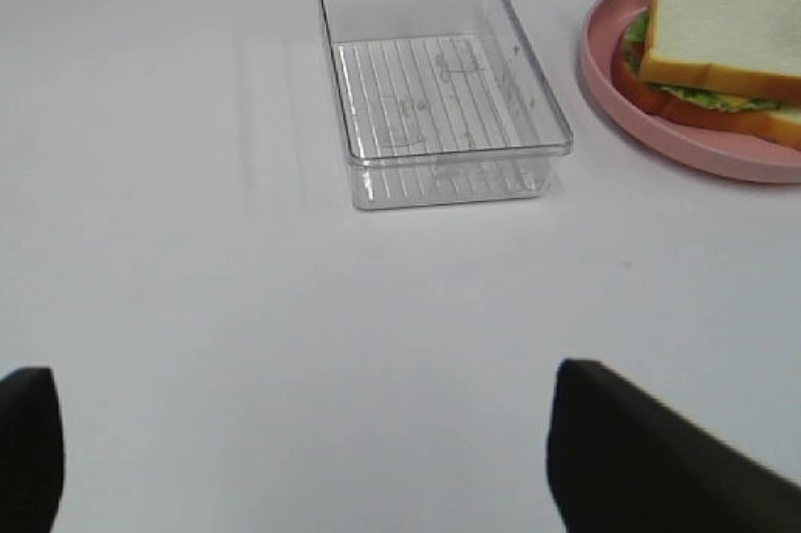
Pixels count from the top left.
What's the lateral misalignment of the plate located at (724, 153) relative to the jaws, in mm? right 264
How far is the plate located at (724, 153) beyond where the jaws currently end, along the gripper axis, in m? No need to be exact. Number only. 0.35
